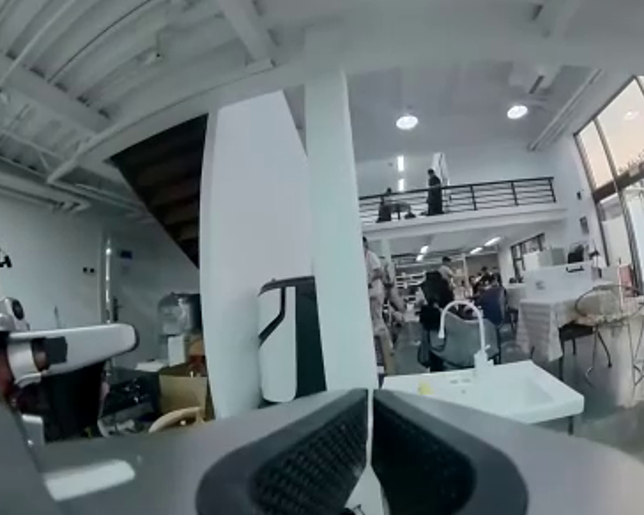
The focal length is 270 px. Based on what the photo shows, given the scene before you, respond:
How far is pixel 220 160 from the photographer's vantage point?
187.5cm

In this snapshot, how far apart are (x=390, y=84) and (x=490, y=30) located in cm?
523.8

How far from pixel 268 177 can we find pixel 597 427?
132.34 inches

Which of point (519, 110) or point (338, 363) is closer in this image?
point (338, 363)

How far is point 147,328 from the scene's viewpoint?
401.0cm

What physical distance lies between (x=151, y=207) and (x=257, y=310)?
1.947 m

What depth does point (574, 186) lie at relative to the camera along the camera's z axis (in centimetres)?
510.3

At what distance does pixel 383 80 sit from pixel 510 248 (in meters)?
6.204

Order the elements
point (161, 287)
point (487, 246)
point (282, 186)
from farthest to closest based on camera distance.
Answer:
1. point (487, 246)
2. point (161, 287)
3. point (282, 186)

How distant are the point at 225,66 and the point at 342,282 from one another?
5.463ft

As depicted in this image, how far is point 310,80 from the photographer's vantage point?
142.0cm

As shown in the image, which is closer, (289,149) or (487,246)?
(289,149)

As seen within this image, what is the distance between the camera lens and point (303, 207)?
3.717 metres

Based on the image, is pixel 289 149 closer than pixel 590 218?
Yes

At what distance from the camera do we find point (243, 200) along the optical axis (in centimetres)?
215.5

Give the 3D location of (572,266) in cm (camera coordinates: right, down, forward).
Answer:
(200.1, 7.0, 157.8)

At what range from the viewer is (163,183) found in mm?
2753

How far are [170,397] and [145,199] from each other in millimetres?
2210

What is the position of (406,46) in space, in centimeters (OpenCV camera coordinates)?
(45.6, -128.2, 130.9)

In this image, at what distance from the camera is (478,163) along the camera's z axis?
22.613 feet

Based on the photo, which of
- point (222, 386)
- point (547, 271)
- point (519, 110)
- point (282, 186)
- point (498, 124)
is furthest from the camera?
point (498, 124)

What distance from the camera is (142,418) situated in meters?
1.402

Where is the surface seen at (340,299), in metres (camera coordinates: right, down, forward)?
(0.082, 0.193, 1.201)
